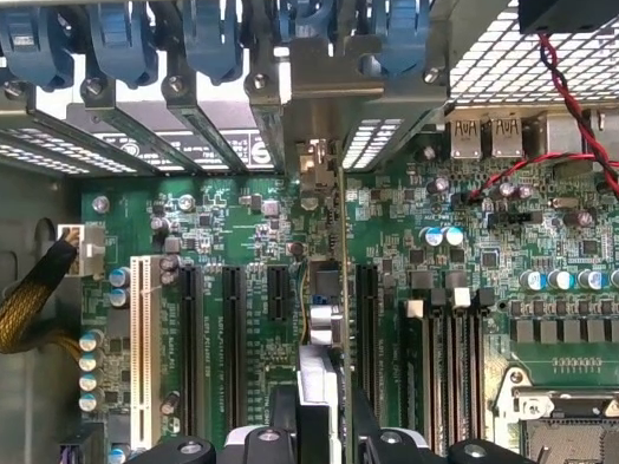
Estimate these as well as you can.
camera distance the motherboard at column 438, row 289 minus the metal bracket at column 333, row 79 - 9.3 centimetres
greater camera distance (point column 34, row 403, point column 246, row 48) - point column 34, row 403
point column 489, row 241 camera distance - 22.1 centimetres
point column 26, row 19 distance to camera - 9.5 centimetres
